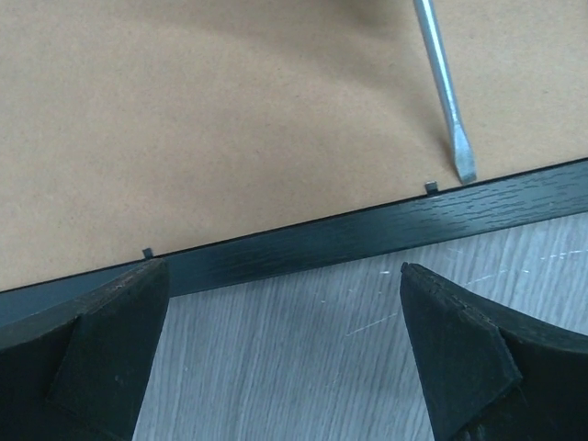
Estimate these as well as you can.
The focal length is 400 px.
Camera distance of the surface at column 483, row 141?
approx. 15.0 cm

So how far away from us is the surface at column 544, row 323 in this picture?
approx. 8.8 cm

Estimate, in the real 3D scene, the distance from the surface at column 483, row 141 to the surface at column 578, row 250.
approx. 6.5 cm

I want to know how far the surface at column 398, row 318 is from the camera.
approx. 18.0 cm

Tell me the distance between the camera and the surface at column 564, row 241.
approx. 16.5 cm

